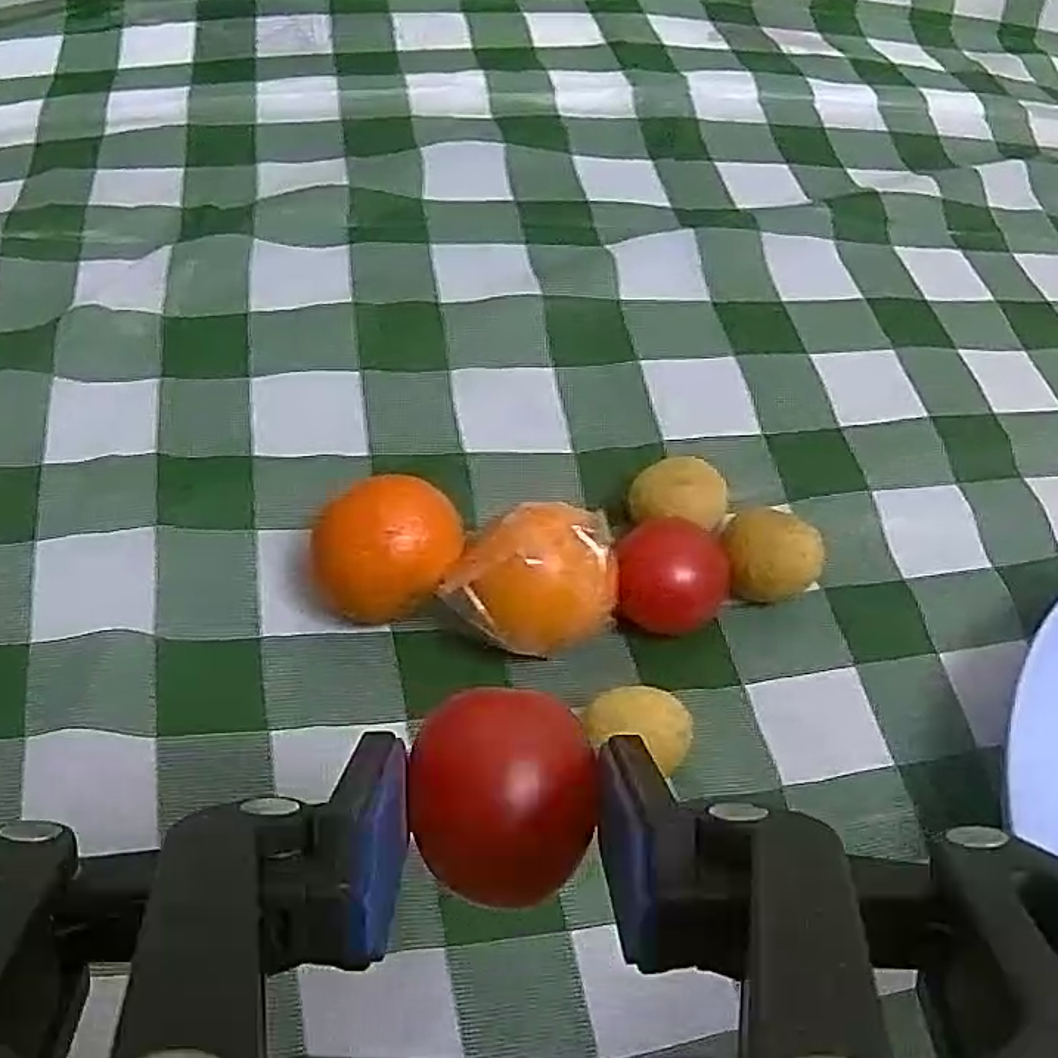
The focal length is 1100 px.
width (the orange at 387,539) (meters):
0.039
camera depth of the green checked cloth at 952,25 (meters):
0.537
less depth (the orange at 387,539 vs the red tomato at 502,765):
red tomato
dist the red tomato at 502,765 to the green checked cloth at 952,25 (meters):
0.553
